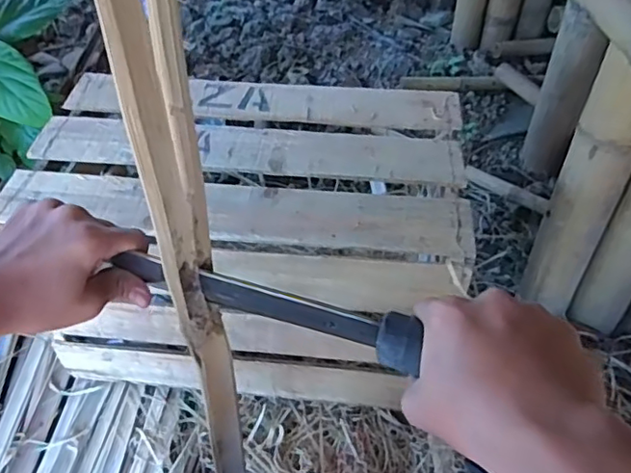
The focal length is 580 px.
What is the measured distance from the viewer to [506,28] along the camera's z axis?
1.586m

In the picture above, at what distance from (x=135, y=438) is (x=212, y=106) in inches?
20.71

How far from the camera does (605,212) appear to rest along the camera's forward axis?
33.94 inches

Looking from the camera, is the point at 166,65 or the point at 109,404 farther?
the point at 109,404

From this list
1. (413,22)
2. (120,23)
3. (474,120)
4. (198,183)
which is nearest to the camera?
(120,23)

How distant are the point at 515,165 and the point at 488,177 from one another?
130 mm

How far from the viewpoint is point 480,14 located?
1.590 metres

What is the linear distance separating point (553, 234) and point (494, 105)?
0.674 m

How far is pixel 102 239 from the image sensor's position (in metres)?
0.375

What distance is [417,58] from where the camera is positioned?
1592 mm

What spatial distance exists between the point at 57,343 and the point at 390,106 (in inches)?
24.37

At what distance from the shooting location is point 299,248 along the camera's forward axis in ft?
2.199

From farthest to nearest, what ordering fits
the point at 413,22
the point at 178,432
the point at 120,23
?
the point at 413,22 > the point at 178,432 > the point at 120,23

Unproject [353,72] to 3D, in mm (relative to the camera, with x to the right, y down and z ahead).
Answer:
(101, -444, 1589)

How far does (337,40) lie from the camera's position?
65.88 inches

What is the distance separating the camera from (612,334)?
1.040m

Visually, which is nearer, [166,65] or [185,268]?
[166,65]

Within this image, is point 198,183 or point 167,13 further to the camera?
point 198,183

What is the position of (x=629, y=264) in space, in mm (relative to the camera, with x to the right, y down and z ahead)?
(485, 43, 938)

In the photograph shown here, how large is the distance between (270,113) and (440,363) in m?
0.617

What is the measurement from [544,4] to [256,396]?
4.210 feet

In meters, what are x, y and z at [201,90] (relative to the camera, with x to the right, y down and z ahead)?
(-0.175, -0.226, 0.888)

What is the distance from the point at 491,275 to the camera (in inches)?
45.40
